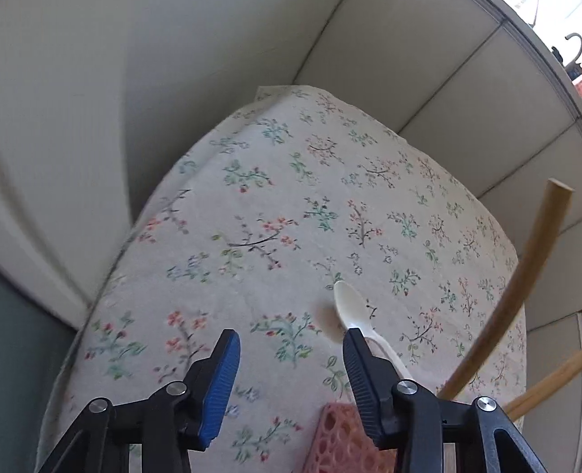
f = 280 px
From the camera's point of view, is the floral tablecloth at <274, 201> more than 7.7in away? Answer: Yes
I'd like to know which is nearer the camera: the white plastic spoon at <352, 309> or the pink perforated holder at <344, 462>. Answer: The pink perforated holder
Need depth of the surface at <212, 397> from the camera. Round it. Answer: 3in
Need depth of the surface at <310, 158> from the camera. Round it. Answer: 12in
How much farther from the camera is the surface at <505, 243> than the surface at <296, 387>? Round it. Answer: 11in
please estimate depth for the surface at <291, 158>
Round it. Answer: 11in
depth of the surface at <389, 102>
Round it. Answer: 32in
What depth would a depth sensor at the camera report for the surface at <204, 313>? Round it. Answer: 7in
